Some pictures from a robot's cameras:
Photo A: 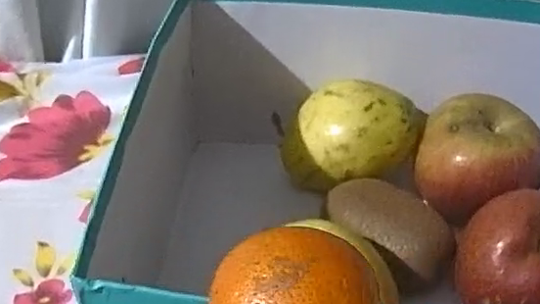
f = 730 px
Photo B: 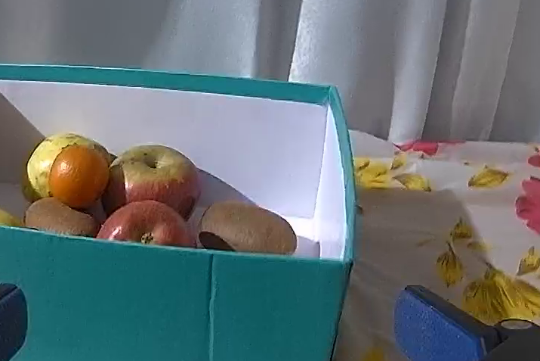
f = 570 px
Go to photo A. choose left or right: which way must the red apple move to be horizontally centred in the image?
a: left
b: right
a
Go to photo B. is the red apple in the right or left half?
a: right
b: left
b
